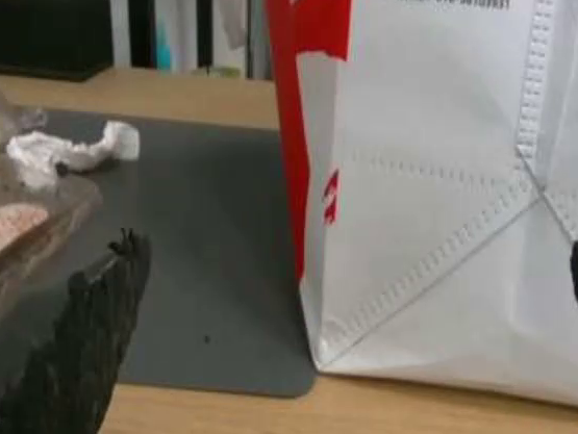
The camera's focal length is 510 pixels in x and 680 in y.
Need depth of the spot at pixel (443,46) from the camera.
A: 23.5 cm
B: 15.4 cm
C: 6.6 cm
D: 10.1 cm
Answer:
A: 23.5 cm
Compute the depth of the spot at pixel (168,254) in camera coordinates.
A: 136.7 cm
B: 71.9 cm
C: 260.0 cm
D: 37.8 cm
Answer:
D: 37.8 cm
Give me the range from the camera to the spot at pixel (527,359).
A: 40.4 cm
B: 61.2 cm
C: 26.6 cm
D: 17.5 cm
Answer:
C: 26.6 cm
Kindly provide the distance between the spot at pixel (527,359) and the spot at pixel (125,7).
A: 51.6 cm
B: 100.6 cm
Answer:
B: 100.6 cm
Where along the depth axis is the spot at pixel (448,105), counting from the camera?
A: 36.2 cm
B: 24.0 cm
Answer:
B: 24.0 cm
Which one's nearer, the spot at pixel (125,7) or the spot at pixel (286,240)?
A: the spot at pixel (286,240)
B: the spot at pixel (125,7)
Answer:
A: the spot at pixel (286,240)
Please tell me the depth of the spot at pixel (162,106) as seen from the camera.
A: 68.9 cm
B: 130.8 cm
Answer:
A: 68.9 cm
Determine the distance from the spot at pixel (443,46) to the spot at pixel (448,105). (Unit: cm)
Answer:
2.1 cm
